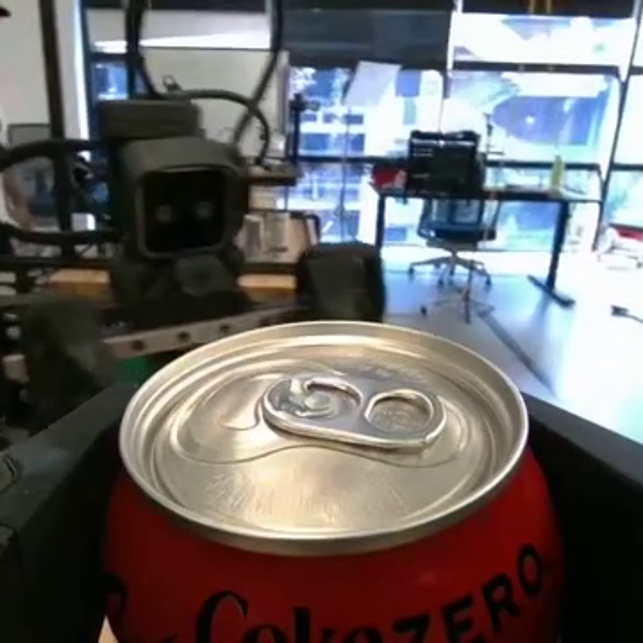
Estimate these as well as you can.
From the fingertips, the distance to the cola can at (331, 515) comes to 44 millimeters.
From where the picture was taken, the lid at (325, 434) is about 76 millimeters away.
